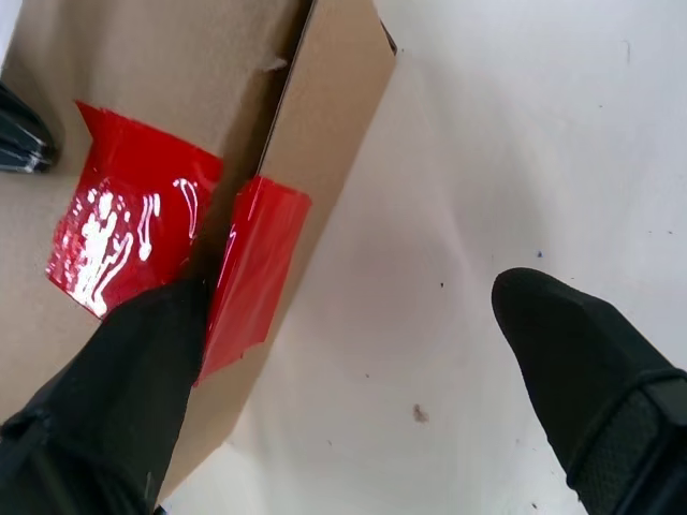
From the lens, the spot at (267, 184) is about 9cm away.
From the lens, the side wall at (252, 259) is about 9cm away.
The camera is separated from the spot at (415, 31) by 13cm.
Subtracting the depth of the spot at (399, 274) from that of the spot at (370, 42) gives -2cm.
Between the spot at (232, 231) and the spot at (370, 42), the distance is 6cm.
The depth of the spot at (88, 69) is 11cm.
